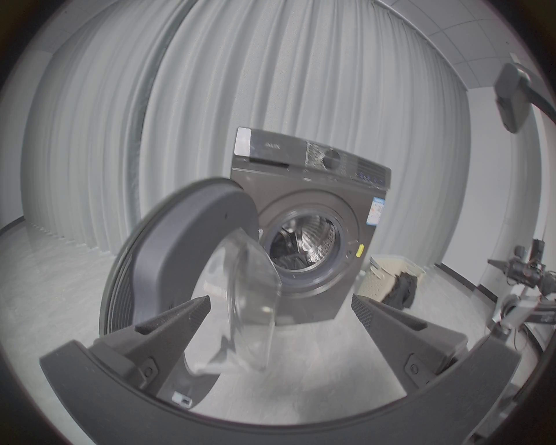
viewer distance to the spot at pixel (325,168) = 446 mm.
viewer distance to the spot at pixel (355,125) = 807 mm.
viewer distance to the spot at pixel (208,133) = 707 mm.
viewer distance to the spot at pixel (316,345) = 596 mm.
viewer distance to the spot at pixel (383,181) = 498 mm.
